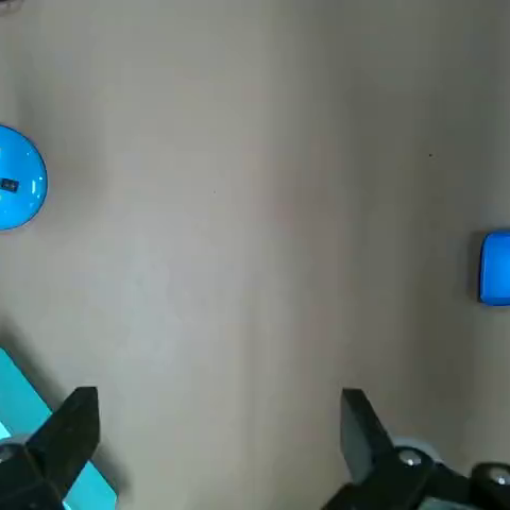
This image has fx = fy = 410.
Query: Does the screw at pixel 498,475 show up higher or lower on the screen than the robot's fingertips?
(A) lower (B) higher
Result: A
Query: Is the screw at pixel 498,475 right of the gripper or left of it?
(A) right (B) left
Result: A
